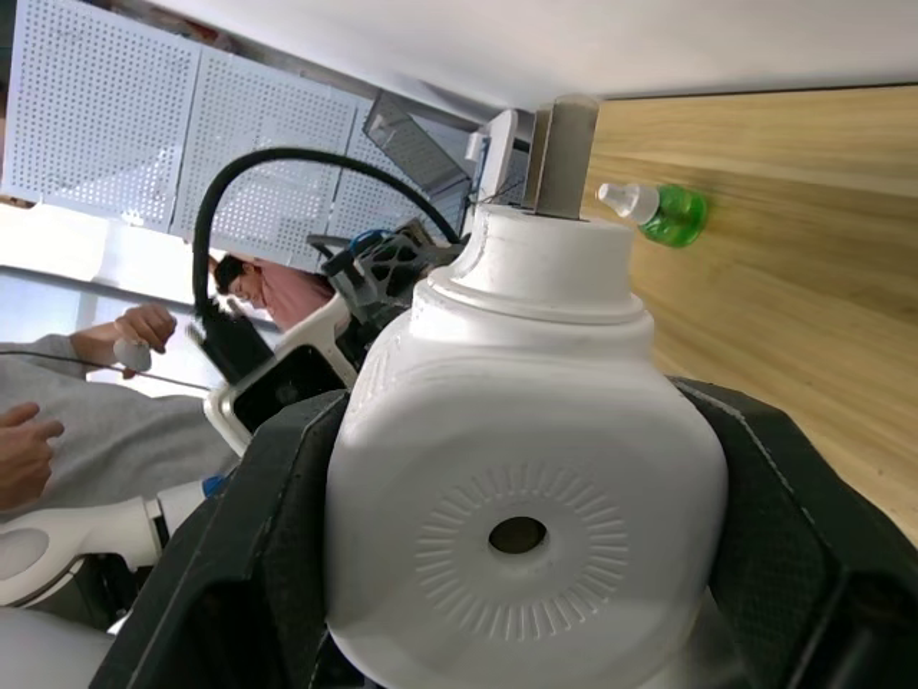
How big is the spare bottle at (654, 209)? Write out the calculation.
Real size ~ 8.4 cm
Opposite edges: (598, 191), (704, 226)
Apparent size = sqrt((704 - 598)**2 + (226 - 191)**2) = 112 px
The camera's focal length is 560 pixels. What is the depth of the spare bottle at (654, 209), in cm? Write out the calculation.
Distance from the camera = focal length * real size / apparent size = 560 * 8.4 / 112 = 42.0 cm
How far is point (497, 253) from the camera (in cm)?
7.7
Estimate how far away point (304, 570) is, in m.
0.072
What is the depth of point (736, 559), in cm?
7.7
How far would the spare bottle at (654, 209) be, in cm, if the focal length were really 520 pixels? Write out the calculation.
Distance from the camera = focal length * real size / apparent size = 520 * 8.4 / 112 = 39.0 cm
